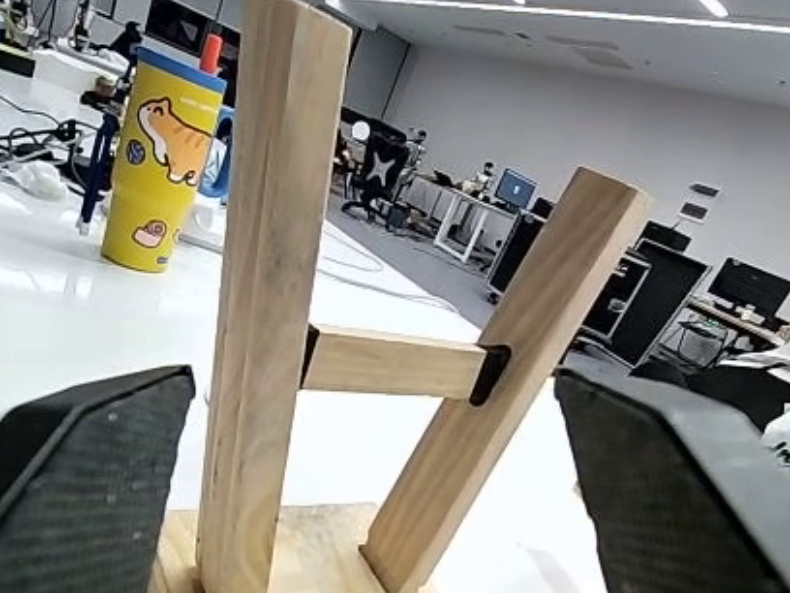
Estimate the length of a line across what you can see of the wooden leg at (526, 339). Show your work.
Physical size ≈ 21.4 cm
Endpoints: (383, 584), (619, 183)
Size in the image = √((619 − 383)² + (584 − 183)²) = 465 px
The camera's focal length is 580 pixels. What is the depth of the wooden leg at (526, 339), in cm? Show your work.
Distance = focal length × physical size / size in the image = 580 × 21.4 / 465 = 26.7 cm
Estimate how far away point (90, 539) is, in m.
0.07
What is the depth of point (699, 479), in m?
0.06
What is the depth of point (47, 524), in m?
0.06
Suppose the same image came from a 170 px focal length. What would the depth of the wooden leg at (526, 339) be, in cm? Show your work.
Distance = focal length × physical size / size in the image = 170 × 21.4 / 465 = 7.8 cm
